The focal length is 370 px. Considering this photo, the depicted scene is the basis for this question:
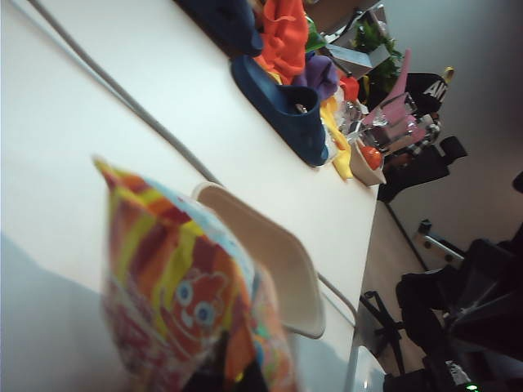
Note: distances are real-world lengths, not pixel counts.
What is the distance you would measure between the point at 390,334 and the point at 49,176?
8.978 ft

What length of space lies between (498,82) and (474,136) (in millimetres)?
637

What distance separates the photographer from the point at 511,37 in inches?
154.78

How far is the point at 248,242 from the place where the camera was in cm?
37.5

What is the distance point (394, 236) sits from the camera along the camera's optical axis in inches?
192.62

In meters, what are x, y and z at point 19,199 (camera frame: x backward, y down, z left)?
(-0.224, 0.001, 0.150)

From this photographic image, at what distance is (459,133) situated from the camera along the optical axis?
4409mm

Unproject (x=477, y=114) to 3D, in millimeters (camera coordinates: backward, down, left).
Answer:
(-4287, -947, -2403)

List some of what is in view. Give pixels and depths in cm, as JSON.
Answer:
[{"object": "blue slipper", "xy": [282, 110], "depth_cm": 66.7}]

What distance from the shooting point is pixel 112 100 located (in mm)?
338

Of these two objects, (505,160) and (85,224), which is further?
(505,160)

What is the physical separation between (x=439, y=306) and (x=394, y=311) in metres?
0.96

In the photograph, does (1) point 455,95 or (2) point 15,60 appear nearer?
(2) point 15,60

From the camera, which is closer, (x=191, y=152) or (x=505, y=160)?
(x=191, y=152)

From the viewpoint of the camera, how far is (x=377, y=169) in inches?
42.70

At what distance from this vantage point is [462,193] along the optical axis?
4705 millimetres

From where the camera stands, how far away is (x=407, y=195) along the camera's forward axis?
16.738ft

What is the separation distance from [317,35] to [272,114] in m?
0.31
